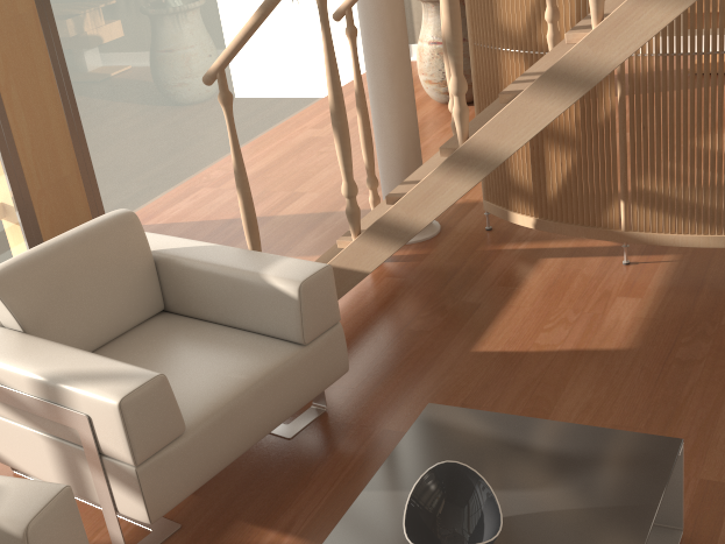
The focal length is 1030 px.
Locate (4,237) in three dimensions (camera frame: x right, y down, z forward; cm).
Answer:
(-168, -16, 485)

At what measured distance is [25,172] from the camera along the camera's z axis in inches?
194

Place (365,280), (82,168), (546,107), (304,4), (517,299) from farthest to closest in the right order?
(304,4) > (82,168) > (365,280) > (517,299) > (546,107)

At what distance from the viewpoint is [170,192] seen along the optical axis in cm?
589

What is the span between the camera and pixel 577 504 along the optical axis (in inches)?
94.3

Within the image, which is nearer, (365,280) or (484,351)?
(484,351)

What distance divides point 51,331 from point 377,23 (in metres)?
2.02

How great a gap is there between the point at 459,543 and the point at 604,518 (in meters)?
0.34

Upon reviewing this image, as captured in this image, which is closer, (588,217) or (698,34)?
(698,34)

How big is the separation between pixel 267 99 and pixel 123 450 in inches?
174

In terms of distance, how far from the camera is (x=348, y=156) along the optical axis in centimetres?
332

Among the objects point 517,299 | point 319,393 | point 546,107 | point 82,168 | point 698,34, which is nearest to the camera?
point 546,107

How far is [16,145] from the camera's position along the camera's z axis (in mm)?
4882

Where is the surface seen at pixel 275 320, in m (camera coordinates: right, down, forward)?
(-0.27, 0.15, 3.17)

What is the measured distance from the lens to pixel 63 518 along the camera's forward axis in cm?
224

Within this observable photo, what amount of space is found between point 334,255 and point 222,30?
9.50 feet

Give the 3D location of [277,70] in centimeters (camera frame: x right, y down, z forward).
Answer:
(-56, -133, 686)

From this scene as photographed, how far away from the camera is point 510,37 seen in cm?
417

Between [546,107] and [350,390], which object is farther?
[350,390]

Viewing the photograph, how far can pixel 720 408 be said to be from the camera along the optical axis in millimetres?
3200

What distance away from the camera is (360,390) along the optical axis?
3.60 m

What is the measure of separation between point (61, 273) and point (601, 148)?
7.00 ft

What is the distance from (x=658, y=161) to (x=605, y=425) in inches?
49.6
